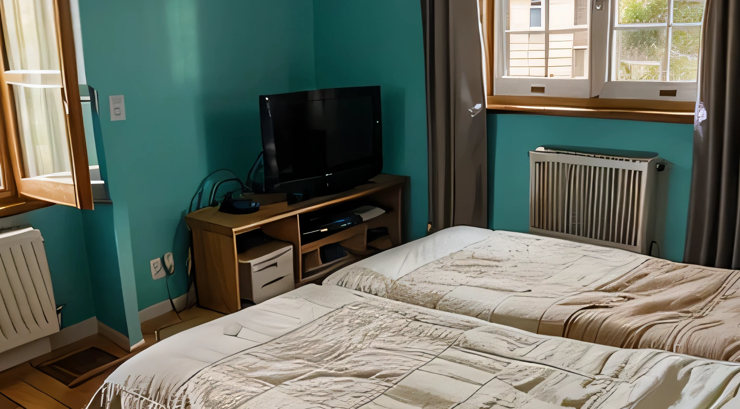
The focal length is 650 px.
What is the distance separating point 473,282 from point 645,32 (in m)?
1.71

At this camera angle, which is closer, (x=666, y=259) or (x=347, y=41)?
(x=666, y=259)

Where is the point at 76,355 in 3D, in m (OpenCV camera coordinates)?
(-1.43, 0.73, 3.18)

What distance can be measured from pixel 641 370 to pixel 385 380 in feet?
2.16

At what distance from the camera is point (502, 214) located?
375cm

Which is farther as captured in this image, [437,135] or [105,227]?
[437,135]

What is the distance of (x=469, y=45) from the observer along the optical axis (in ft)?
11.7

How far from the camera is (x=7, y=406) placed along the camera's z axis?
275cm

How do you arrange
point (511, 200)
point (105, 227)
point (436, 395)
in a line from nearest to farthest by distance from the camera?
1. point (436, 395)
2. point (105, 227)
3. point (511, 200)

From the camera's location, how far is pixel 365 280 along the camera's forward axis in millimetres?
2457

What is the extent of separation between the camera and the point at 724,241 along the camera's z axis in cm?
289

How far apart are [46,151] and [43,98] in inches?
9.4

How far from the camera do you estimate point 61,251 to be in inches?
127

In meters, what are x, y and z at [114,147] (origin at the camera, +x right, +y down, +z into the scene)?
(-1.27, -0.28, 3.22)

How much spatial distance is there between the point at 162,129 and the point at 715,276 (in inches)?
105

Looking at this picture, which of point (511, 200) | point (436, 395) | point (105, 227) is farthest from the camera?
point (511, 200)

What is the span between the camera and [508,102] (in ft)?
12.1

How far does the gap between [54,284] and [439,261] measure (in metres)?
1.94

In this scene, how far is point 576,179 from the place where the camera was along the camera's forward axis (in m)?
3.36

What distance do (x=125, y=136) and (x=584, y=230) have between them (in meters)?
2.41

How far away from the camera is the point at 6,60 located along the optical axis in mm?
2935

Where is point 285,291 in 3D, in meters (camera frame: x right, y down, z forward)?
(-0.47, 0.48, 3.61)

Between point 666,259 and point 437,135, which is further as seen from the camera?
point 437,135
